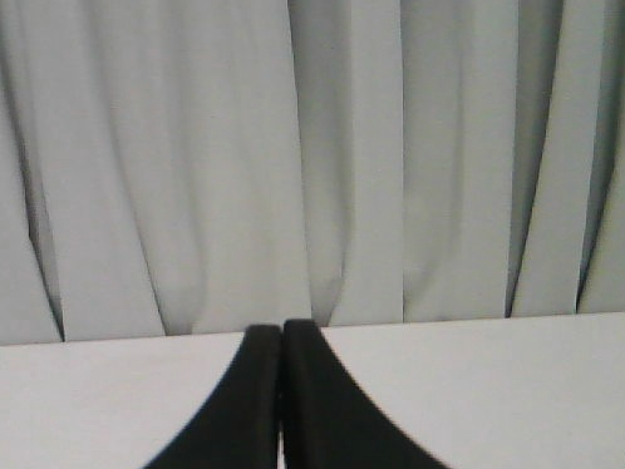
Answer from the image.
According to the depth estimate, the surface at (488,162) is 64 centimeters from the camera.
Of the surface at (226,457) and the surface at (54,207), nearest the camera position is the surface at (226,457).
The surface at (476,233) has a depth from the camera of 67 centimeters.
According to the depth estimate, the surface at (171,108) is 61 centimeters from the camera.
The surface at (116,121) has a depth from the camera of 61 centimeters.
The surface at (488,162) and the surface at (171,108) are 33 centimeters apart.
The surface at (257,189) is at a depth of 63 centimeters.
